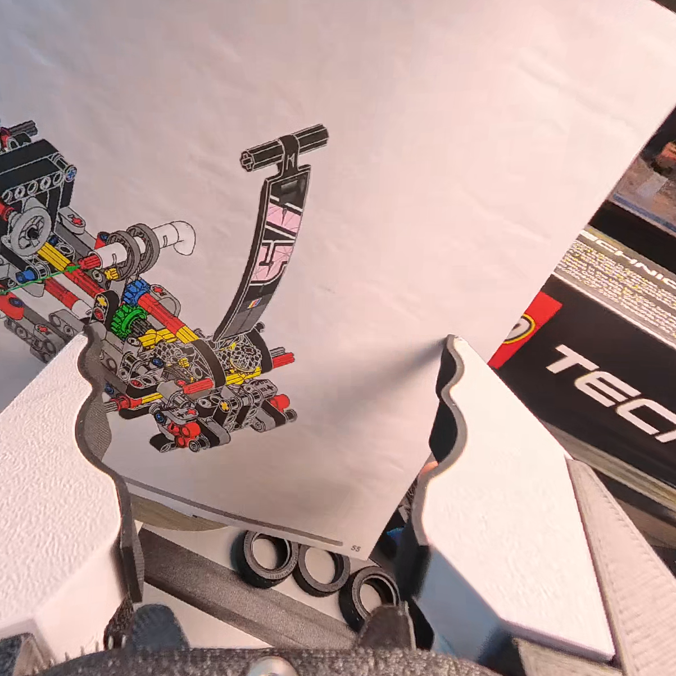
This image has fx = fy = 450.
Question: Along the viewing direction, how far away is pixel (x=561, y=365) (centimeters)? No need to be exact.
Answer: It's 21 centimeters away.

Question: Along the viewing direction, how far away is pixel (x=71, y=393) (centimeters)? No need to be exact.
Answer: It's 9 centimeters away.

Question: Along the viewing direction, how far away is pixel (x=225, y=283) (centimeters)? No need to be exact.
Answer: It's 13 centimeters away.

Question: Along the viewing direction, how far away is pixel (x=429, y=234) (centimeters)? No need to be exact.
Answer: It's 13 centimeters away.

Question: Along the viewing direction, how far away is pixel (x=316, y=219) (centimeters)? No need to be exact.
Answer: It's 13 centimeters away.

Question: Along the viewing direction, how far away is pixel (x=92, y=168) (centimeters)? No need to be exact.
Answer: It's 12 centimeters away.

